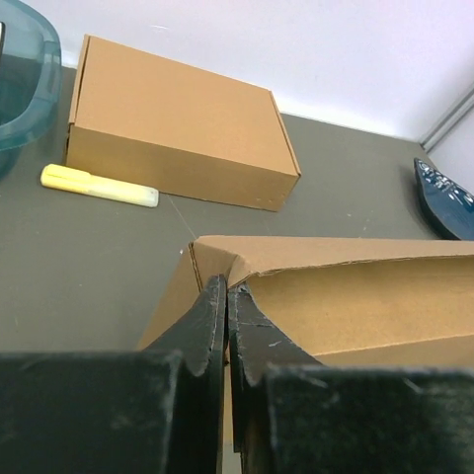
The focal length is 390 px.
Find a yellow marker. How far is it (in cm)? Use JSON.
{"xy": [56, 177], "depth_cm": 37.9}
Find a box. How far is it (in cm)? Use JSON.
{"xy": [168, 125], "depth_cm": 41.8}
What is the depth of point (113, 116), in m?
0.393
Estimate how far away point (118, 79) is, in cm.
43.4
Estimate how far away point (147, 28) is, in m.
0.532
